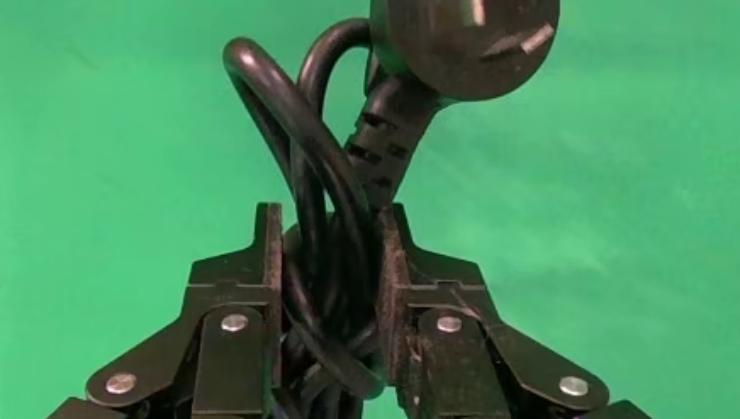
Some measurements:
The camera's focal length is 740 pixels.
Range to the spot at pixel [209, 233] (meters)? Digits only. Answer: 0.304
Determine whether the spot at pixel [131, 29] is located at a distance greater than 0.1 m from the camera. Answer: yes
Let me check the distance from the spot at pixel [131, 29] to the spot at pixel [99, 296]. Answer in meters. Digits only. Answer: 0.115
